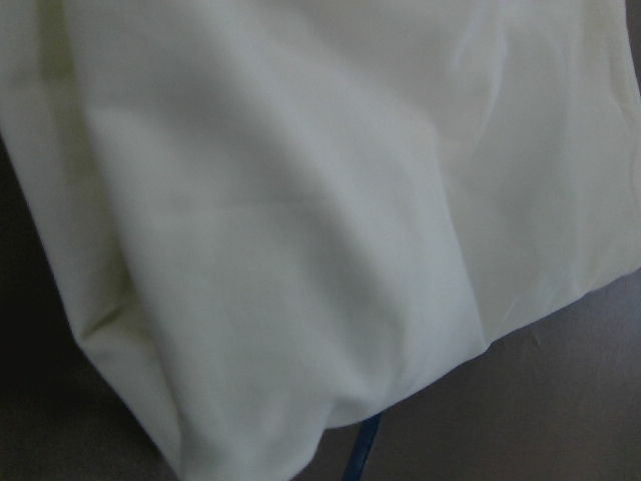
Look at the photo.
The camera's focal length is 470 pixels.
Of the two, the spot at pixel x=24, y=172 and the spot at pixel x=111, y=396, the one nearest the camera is the spot at pixel x=24, y=172.
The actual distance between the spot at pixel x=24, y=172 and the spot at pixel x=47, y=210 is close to 0.4 inches.
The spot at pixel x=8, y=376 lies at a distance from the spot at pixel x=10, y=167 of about 2.1 inches.
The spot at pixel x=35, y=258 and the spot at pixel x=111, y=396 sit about 1.8 inches from each other.
